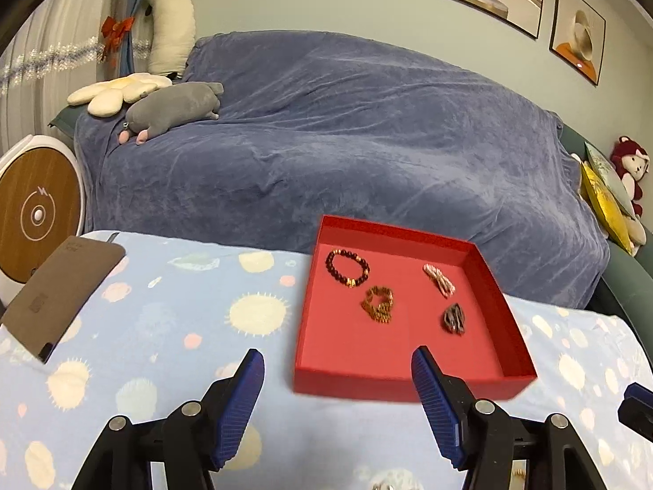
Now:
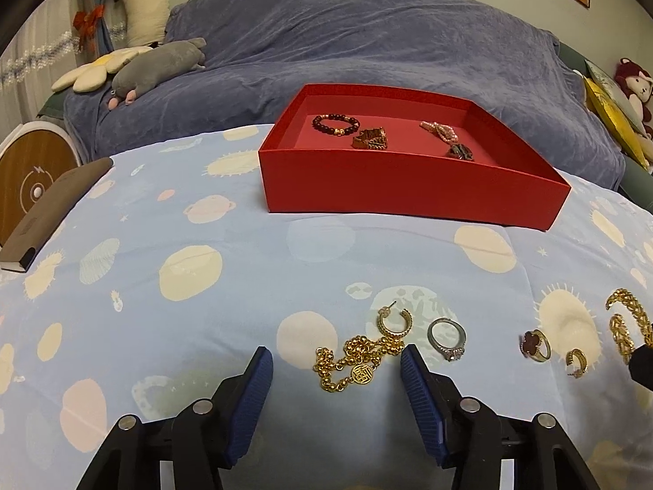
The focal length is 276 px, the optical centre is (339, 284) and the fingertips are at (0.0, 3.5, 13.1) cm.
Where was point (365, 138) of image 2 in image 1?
[374, 302]
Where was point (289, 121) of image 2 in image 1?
[310, 283]
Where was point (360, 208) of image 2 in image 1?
[368, 400]
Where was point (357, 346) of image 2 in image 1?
out of view
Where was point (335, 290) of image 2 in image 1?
[346, 472]
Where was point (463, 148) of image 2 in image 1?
[458, 312]
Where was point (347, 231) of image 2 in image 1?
[356, 423]
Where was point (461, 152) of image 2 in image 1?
[455, 319]
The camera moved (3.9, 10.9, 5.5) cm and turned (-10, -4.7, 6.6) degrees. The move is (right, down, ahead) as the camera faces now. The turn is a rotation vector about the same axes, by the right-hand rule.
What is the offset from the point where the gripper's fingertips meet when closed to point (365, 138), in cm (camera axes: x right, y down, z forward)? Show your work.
Same point in image 1: (374, 302)
Lens distortion: too large to triangulate
Depth ≈ 25.6 cm
Right of the camera ≈ 2.7 cm
Down from the camera ≈ -15.1 cm
Offset = (right, down, depth) - fingertips = (2.7, -15.1, 25.6) - (0.0, 3.5, 13.1) = (2.7, -18.6, 12.5) cm
Is that point where the fingertips would close? no
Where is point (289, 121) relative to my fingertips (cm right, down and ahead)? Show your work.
Same point in image 1: (310, 283)
Lens distortion: too large to triangulate
Depth ≈ 22.7 cm
Right of the camera ≈ -4.8 cm
Down from the camera ≈ -15.6 cm
Offset = (right, down, depth) - fingertips = (-4.8, -15.6, 22.7) - (0.0, 3.5, 13.1) = (-4.8, -19.1, 9.6) cm
Is that point where the fingertips would close? no
